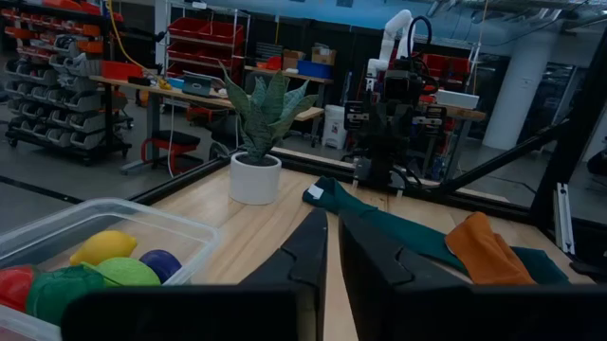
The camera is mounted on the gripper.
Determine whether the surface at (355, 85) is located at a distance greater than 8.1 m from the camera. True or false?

false

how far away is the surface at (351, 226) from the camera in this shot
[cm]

9.0 cm, roughly.

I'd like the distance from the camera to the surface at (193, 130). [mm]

Roughly 3760 mm from the viewpoint.

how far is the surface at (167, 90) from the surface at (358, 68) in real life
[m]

My estimate is 3.160 m.

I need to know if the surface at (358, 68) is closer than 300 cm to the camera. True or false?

false

